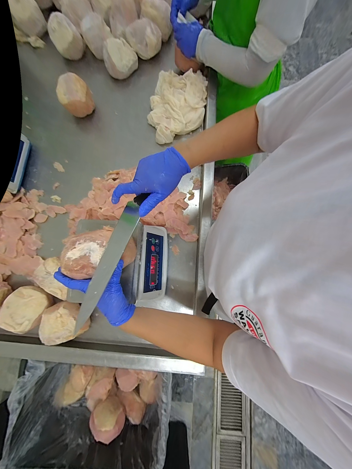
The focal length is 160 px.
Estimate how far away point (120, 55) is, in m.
0.621
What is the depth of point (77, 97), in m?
0.586
